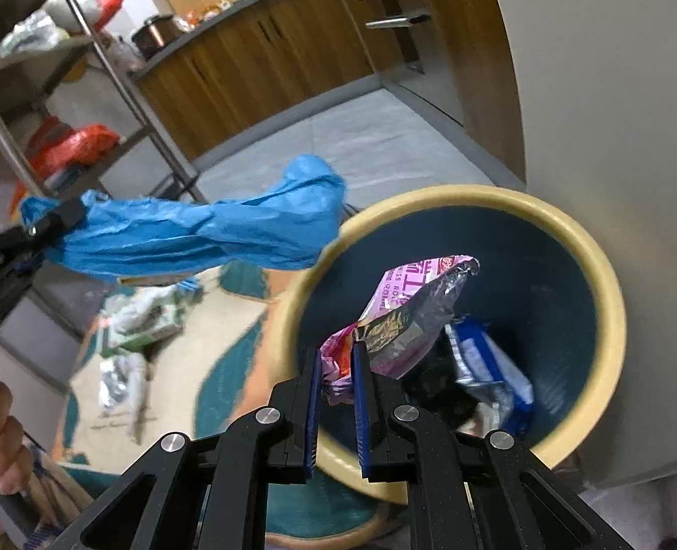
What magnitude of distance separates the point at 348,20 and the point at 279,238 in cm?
167.0

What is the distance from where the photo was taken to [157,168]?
1330 millimetres

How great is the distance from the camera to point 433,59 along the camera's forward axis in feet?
1.949

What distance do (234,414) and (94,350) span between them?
0.397m

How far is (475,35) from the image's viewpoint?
35.7 cm

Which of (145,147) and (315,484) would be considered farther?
(145,147)

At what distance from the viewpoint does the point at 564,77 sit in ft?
0.444

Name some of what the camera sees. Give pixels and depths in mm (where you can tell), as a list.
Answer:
- metal shelf rack [0,97]
- bin [605,299]: 142 mm

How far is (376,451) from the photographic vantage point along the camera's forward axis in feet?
0.219

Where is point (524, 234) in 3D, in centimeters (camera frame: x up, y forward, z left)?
(3.5, 23.0, -15.9)

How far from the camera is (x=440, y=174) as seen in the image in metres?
0.746

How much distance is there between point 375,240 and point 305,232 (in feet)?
0.499

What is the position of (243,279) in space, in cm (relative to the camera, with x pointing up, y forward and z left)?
(-0.5, 35.6, 11.3)

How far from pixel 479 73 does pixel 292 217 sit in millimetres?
509

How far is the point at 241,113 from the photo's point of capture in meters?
1.515

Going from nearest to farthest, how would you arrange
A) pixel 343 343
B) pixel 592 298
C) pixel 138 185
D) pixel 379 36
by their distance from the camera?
pixel 343 343, pixel 592 298, pixel 379 36, pixel 138 185

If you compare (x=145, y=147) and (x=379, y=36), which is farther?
(x=145, y=147)

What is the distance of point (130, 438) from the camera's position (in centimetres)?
25.4
